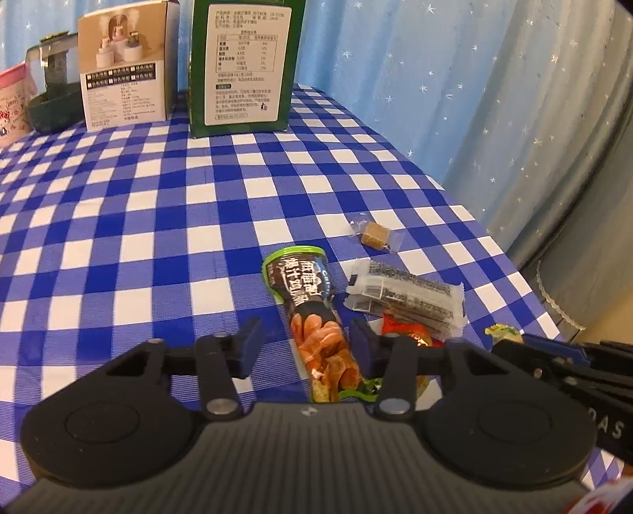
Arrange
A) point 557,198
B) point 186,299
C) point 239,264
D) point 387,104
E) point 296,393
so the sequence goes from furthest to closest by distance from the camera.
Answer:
point 557,198 → point 387,104 → point 239,264 → point 186,299 → point 296,393

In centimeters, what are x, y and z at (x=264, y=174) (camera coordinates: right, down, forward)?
(-4.5, -7.7, 29.3)

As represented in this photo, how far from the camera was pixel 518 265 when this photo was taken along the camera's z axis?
1.018 metres

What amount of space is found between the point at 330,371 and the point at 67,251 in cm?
22.4

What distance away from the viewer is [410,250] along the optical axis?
10.02 inches

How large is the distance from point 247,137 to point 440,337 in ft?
1.016

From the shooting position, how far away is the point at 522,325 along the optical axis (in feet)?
0.693

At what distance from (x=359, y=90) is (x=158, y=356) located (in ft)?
2.402

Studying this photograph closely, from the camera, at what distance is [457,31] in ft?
1.676

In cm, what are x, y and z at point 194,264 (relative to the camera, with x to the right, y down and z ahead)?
(-8.3, 1.1, 20.4)

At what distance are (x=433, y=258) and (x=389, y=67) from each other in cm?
57.4

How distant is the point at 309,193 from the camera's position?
0.283 m

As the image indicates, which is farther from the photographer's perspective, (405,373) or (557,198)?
(557,198)

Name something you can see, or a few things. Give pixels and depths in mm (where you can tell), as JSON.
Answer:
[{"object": "wrapped brown cube", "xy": [376, 235], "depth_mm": 246}, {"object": "dark jar", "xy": [55, 99]}, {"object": "long green-and-black snack pouch", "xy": [313, 316], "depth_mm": 167}, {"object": "beige box", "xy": [123, 67], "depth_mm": 287}, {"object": "green carton", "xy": [241, 67], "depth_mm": 291}]

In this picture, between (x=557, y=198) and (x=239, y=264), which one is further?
(x=557, y=198)

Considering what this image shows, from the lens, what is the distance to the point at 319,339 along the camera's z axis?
15.7 cm

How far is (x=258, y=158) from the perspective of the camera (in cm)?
31.3

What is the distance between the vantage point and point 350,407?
0.060 metres
